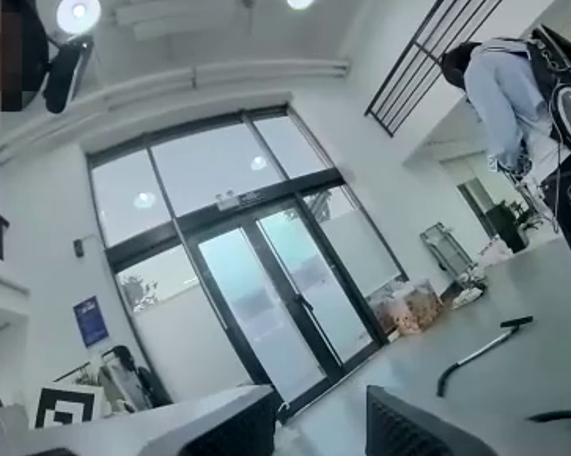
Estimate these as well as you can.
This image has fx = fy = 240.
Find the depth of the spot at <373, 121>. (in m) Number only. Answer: 4.62
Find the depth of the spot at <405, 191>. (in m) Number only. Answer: 3.87
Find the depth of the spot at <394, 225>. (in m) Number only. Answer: 3.45
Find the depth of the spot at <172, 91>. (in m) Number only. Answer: 3.61
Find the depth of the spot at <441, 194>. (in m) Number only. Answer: 4.14
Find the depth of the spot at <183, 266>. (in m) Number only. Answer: 2.79
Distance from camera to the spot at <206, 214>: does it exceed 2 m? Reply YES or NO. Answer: YES
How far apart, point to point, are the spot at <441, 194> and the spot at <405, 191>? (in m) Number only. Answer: 1.00
